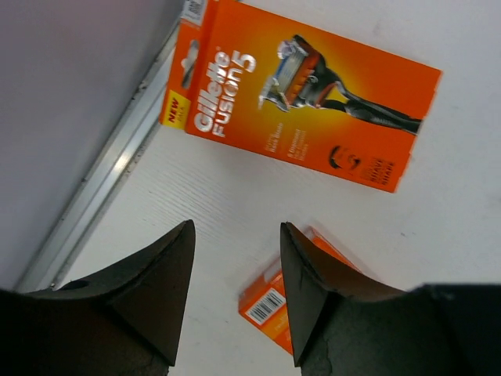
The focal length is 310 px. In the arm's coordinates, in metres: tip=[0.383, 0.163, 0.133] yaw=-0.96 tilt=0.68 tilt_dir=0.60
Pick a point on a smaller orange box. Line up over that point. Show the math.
Smaller orange box: pixel (270, 301)
Going straight down, the gripper lands at: (244, 182)
Offset right in the image ≈ 0.023 m
Offset up in the image ≈ -0.102 m
Image right, in the arm's axes = (cos(yaw), sin(yaw)) = (cos(-0.96), sin(-0.96)) = (0.574, -0.819)
Image up, in the arm's axes = (-sin(yaw), cos(yaw)) = (0.819, 0.574)
Move = offset right · image right + offset up · image up = 0.023 · (0.574, -0.819) + (-0.102) · (0.819, 0.574) = (-0.070, -0.077) m
Target = tip + move = (0.383, 0.163) + (-0.070, -0.077) = (0.313, 0.086) m
Length of the move = √((-0.070)² + (-0.077)²) = 0.104 m
Lined up to begin with (within 0.02 m)? 0.104 ≥ 0.02, so no
